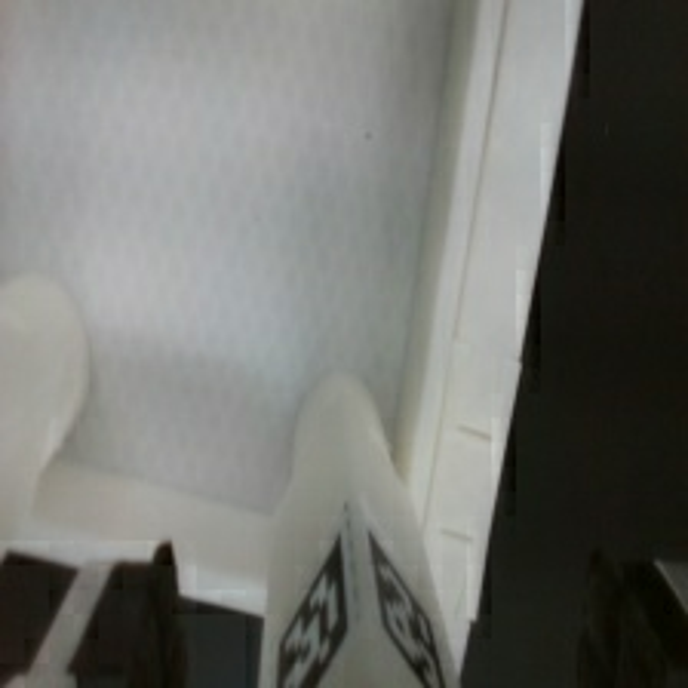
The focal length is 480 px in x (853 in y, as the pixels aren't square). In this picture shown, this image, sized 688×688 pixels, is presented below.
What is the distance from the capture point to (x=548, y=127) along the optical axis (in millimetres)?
136

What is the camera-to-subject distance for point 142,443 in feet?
0.546

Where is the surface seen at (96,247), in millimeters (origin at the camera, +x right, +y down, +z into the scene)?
(-80, -16, 155)

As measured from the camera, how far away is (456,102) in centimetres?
14.3

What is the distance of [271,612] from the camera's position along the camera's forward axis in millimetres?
117

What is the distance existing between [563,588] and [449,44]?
0.126m

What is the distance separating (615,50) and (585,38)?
11 millimetres

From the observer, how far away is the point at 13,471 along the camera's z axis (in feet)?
0.397

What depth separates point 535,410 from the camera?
0.179m

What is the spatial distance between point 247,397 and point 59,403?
55 mm

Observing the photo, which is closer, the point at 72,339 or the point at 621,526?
the point at 72,339

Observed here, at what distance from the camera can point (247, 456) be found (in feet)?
0.559

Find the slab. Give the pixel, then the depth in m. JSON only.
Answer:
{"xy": [247, 247], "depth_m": 0.159}

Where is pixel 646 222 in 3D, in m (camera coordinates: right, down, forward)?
(0.105, -0.023, 0.172)

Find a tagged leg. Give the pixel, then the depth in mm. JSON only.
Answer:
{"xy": [345, 569], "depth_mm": 96}

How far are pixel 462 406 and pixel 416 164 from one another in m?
0.047

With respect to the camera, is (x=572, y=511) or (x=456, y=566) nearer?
(x=456, y=566)

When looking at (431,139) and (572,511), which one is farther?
(572,511)

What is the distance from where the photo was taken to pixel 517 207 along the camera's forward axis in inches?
5.47
